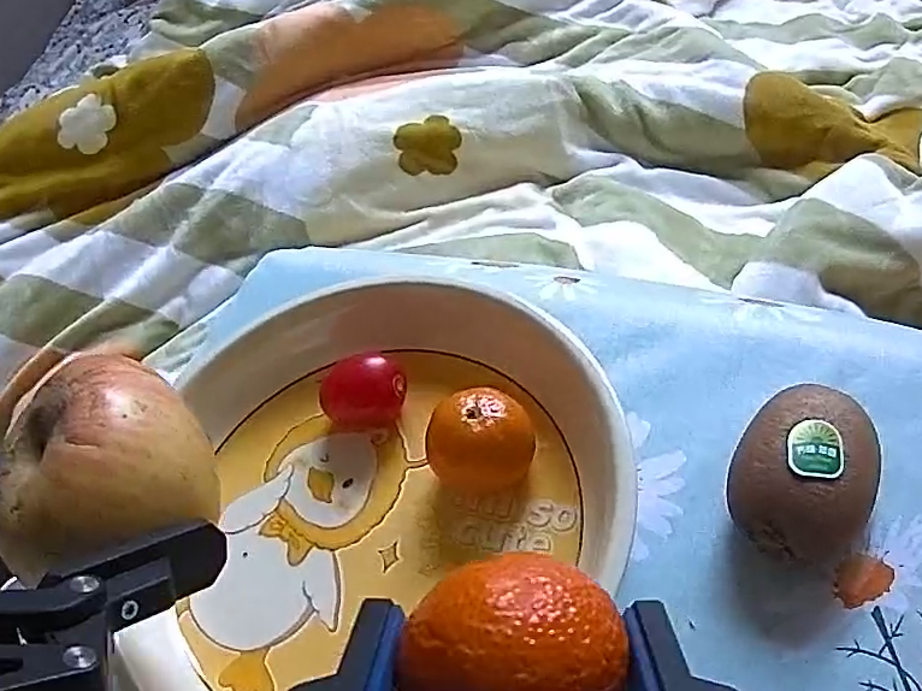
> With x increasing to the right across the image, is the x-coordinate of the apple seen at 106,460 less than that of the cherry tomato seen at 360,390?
yes
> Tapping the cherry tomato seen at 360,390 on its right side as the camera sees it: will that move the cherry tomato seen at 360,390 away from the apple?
no
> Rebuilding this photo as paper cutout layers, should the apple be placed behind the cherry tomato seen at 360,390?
no
